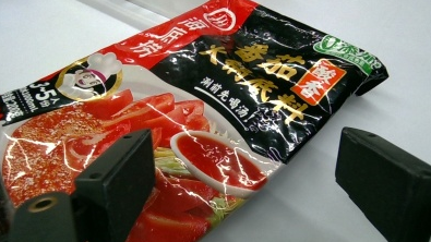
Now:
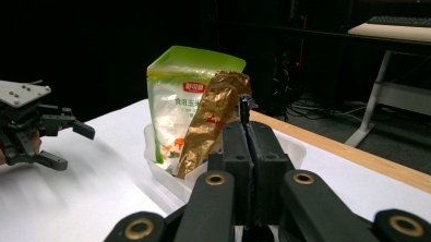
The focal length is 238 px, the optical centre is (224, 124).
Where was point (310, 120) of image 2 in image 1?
out of view
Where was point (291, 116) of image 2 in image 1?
out of view
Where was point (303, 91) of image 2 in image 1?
out of view
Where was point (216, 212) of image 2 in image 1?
on the gripper
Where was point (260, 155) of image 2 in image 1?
on the gripper
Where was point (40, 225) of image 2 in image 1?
out of view
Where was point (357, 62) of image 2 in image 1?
out of view
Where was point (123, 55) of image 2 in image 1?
out of view
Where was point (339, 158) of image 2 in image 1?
out of view
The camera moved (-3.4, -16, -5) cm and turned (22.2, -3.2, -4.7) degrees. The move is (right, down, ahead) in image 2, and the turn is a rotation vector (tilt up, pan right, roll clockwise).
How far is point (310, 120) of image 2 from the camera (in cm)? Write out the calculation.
In image 1: out of view, so can't triangulate
Depth ≈ 184.6 cm
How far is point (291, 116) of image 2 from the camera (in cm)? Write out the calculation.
In image 1: out of view, so can't triangulate
Depth ≈ 191.0 cm
